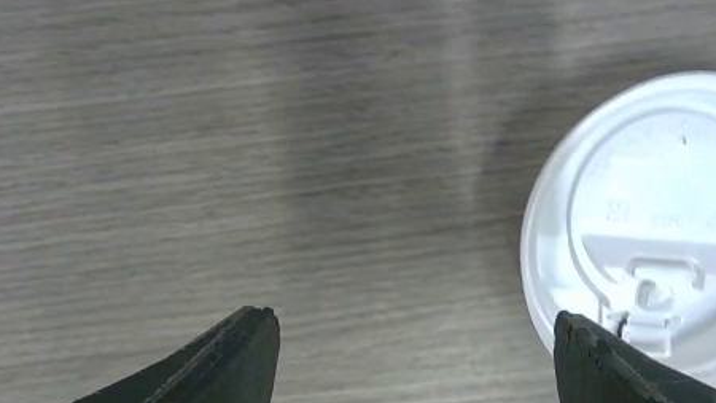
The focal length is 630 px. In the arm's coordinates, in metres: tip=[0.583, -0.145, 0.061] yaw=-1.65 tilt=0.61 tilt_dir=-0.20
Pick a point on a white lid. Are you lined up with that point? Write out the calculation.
White lid: pixel (686, 225)
Going straight down, the gripper lands at: (404, 275)
Offset right in the image ≈ 0.083 m
Offset up in the image ≈ 0.015 m
Image right, in the arm's axes = (cos(yaw), sin(yaw)) = (cos(-1.65), sin(-1.65)) = (-0.079, -0.997)
Image up, in the arm's axes = (-sin(yaw), cos(yaw)) = (0.997, -0.079)
Move = offset right × image right + offset up × image up = 0.083 × (-0.079, -0.997) + 0.015 × (0.997, -0.079) = (0.008, -0.084) m
Goal = tip + move = (0.583, -0.145) + (0.008, -0.084) = (0.591, -0.229) m
Distance to move = √(0.008² + (-0.084)²) = 0.084 m
Lined up (within 0.02 m)? 0.084 ≥ 0.02, so no
